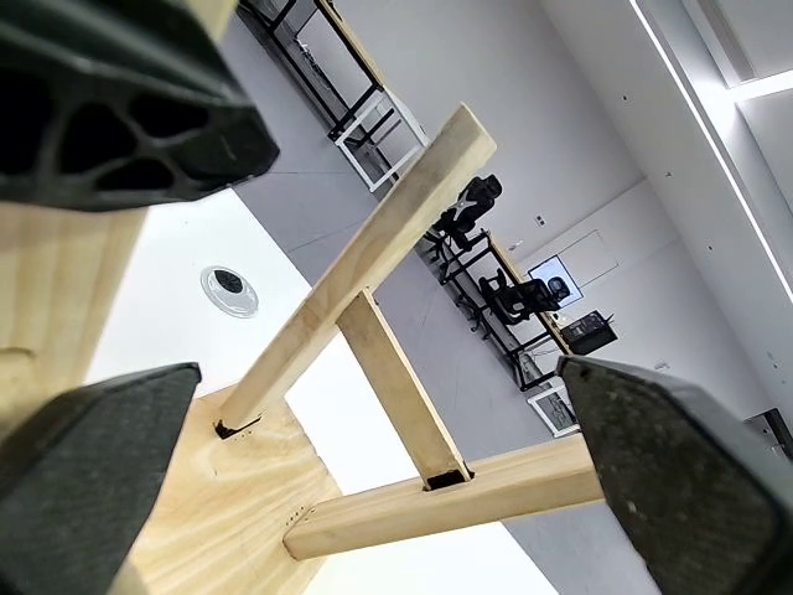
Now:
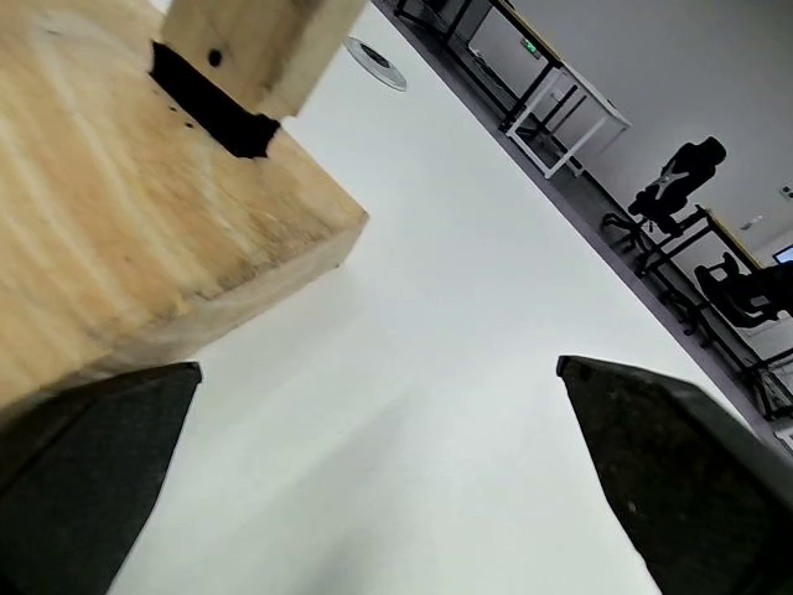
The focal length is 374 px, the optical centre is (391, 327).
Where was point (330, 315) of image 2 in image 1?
out of view
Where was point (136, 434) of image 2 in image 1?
on the gripper
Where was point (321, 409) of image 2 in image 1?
out of view
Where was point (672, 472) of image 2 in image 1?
on the gripper
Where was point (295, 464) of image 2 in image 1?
out of view
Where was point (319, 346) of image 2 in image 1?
out of view
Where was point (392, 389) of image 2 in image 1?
out of view
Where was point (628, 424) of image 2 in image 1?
on the gripper
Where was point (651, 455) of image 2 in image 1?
on the gripper
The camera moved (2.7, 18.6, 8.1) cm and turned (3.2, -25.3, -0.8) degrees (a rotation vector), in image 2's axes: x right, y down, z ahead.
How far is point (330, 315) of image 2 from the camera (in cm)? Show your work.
Match in image 1: out of view, so can't triangulate
Estimated depth: about 15.9 cm
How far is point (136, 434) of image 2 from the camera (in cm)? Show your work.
Match in image 1: it moves with the camera, so can't triangulate
Estimated depth: about 7.3 cm
